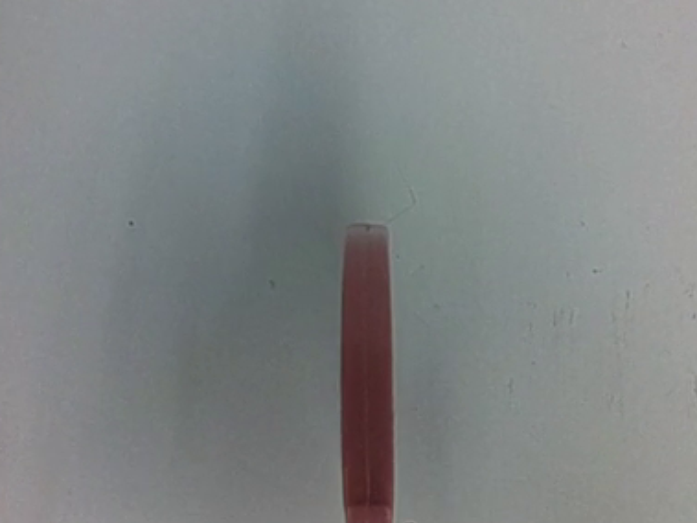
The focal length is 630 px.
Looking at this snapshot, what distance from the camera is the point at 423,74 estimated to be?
30.0cm

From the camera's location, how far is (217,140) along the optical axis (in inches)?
10.95

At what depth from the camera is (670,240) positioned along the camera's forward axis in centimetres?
29.3

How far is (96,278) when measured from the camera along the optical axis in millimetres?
255

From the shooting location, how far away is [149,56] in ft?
0.938

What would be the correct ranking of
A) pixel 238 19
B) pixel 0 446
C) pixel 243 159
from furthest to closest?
1. pixel 238 19
2. pixel 243 159
3. pixel 0 446

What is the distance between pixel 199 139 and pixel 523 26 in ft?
0.595

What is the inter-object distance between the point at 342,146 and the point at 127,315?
4.76 inches

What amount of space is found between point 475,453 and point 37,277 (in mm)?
201

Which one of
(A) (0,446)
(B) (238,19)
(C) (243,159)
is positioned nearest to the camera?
(A) (0,446)

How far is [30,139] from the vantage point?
268 mm

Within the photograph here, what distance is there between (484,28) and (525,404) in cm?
19.2

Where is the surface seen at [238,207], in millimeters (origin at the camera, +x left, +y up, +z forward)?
(48, 23, 271)

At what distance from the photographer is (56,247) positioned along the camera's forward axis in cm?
25.6

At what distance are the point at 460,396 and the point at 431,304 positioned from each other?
1.63 inches

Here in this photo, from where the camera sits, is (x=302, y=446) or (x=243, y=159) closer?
(x=302, y=446)

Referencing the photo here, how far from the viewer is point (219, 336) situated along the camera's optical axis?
0.255 m

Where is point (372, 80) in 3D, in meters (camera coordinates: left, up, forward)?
(-0.011, 0.087, 0.296)

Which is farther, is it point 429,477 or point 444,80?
point 444,80

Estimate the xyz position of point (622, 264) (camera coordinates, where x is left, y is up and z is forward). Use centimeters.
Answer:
(-13.2, -0.1, 28.6)

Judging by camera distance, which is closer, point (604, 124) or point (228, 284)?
point (228, 284)

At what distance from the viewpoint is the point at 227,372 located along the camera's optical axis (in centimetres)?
25.1

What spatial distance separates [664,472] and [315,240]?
0.196m
